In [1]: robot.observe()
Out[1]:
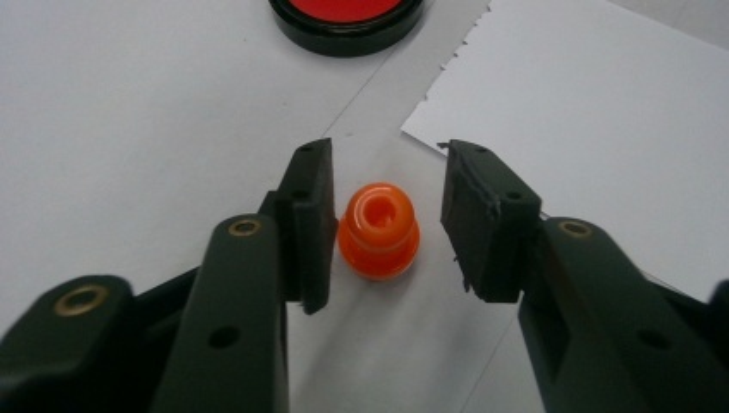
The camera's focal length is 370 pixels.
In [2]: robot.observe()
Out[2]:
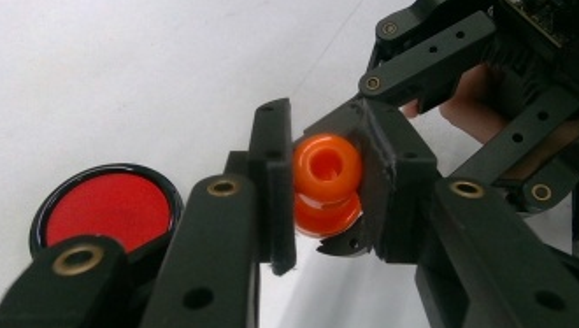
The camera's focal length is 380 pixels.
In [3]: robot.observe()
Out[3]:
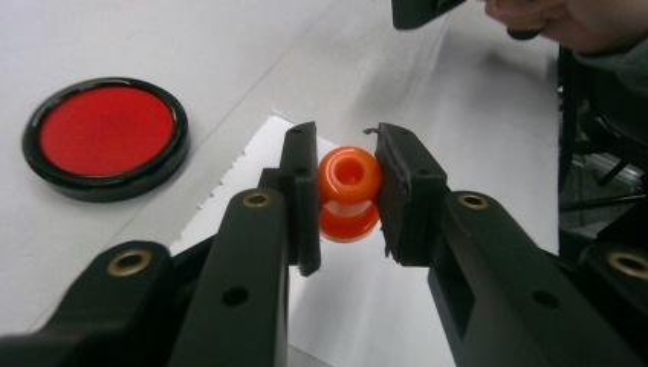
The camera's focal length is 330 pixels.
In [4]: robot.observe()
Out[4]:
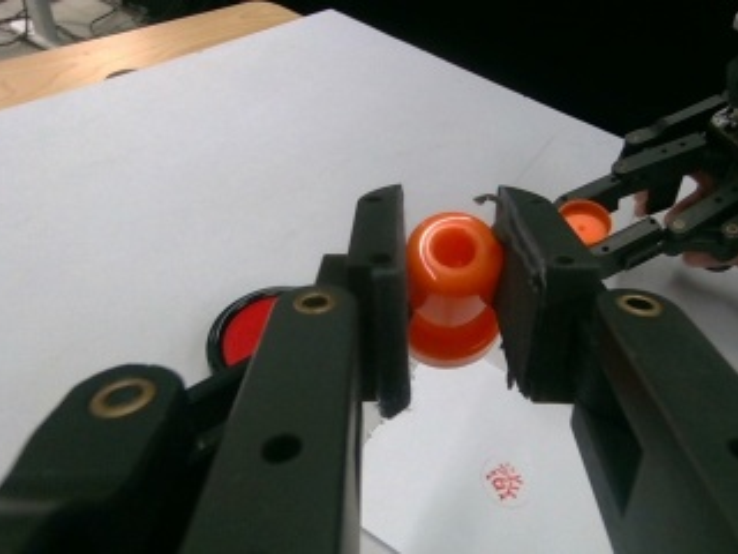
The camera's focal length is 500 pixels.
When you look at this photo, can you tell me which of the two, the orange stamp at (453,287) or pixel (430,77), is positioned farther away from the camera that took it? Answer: pixel (430,77)
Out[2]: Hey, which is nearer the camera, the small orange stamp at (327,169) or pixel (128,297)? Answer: pixel (128,297)
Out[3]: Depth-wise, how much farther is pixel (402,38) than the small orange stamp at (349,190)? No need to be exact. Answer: approx. 0.17 metres
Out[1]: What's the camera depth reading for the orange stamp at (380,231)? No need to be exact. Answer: approx. 0.10 metres
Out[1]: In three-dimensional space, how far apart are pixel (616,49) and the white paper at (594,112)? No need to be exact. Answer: approx. 0.03 metres
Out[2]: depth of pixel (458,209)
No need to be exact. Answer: approx. 0.07 metres
